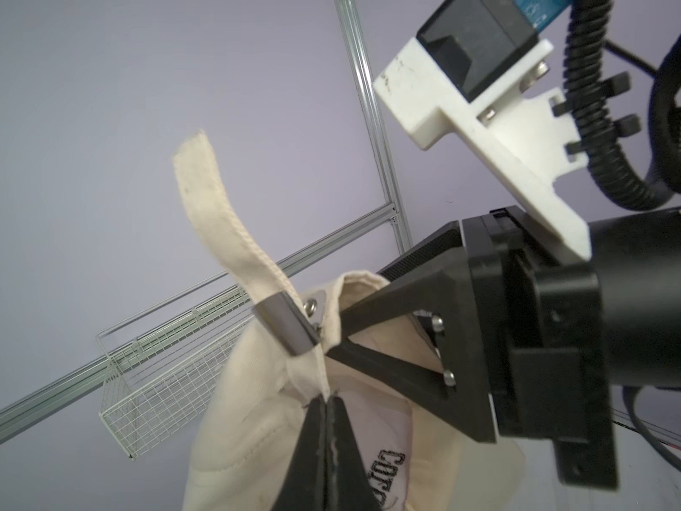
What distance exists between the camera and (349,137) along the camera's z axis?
2.325 ft

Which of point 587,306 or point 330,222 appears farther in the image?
point 330,222

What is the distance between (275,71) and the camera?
1.914 ft

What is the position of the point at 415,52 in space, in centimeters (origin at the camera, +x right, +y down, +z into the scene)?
(2.5, -6.4, 9.7)

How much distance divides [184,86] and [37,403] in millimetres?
524

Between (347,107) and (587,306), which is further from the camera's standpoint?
(347,107)

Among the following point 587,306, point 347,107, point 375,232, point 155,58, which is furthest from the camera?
point 375,232

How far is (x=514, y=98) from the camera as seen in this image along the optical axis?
103 millimetres

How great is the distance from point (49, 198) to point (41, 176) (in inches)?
1.22

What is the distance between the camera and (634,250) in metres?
0.096

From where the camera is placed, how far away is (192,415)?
0.559 m

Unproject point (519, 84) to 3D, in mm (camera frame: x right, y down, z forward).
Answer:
(61, -55, 99)

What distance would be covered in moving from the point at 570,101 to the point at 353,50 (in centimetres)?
71.5

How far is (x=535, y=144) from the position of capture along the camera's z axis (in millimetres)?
105

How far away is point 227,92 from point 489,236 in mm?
574

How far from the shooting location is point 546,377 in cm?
8.4

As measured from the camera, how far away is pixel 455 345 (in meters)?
0.104

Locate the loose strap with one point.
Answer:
(211, 198)

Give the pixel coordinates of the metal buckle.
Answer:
(285,330)
